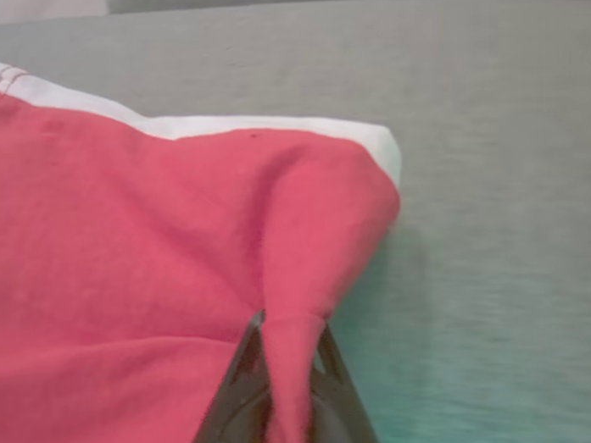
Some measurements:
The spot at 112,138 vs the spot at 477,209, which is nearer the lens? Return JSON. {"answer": "spot at 477,209"}
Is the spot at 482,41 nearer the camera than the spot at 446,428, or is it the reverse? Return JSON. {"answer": "spot at 446,428"}
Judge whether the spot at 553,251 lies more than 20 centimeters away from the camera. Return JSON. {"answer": false}
